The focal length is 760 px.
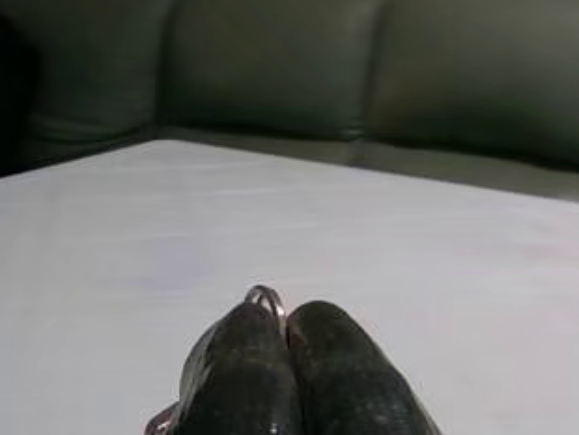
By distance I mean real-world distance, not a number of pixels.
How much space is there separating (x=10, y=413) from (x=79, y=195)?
0.455m

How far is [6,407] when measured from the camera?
320mm

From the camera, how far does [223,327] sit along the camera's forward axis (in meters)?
0.087

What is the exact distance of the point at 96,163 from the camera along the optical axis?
0.860 metres

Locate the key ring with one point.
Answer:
(262, 299)

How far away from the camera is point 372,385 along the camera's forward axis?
72mm

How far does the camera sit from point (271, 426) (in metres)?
0.066

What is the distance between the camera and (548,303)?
488 mm

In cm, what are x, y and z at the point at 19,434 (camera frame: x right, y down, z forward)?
(-11.3, 9.0, 30.1)

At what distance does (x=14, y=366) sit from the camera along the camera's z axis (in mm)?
357

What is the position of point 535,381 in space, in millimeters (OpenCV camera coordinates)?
(122, 83, 385)

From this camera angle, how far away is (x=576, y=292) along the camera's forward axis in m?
0.513

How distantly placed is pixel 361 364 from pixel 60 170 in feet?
2.636
